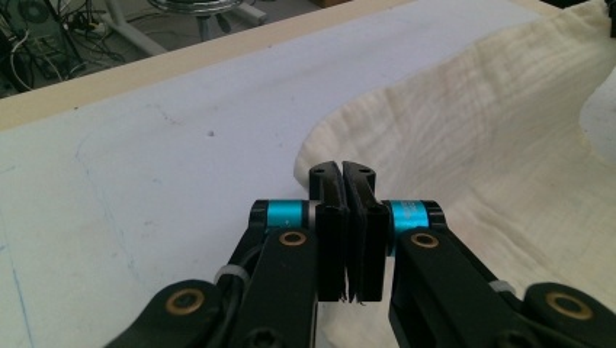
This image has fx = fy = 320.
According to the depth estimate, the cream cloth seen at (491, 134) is 8.7 inches from the camera.
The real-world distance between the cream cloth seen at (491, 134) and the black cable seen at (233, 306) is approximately 8.5 inches.
